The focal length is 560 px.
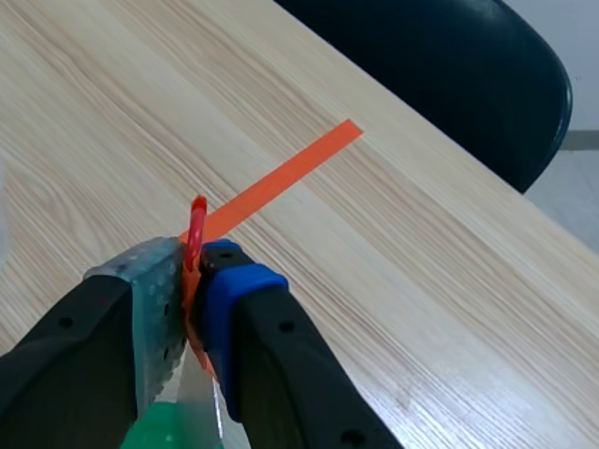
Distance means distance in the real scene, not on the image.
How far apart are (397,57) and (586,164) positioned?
4.254ft

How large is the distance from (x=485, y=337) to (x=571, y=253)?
127 millimetres

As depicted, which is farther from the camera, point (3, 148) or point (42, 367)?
point (3, 148)

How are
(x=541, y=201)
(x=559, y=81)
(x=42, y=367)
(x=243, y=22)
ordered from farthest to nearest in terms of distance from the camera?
1. (x=541, y=201)
2. (x=243, y=22)
3. (x=559, y=81)
4. (x=42, y=367)

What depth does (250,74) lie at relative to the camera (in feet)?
1.699

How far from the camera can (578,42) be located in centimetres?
129.8

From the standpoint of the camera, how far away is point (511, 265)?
0.471 meters

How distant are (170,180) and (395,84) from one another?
0.860 ft

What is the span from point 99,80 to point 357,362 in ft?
1.039

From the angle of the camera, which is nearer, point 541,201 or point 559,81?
point 559,81

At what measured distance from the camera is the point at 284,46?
1.803 feet

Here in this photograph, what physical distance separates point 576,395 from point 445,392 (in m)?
0.104

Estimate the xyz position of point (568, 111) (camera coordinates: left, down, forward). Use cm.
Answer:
(-22.9, -9.6, 50.4)

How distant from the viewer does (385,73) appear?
1.890ft

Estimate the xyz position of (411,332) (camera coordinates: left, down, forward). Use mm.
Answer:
(-81, 79, 415)

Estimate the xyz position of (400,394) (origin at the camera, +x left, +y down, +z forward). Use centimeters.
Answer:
(-6.8, 11.7, 38.7)

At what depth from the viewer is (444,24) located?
0.546 m

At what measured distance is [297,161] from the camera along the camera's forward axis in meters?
0.476

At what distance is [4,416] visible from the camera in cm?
6.3

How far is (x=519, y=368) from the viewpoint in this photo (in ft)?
1.382

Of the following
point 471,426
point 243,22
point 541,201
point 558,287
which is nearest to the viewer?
point 471,426

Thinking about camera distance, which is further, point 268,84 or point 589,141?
point 589,141

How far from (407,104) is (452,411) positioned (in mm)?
307
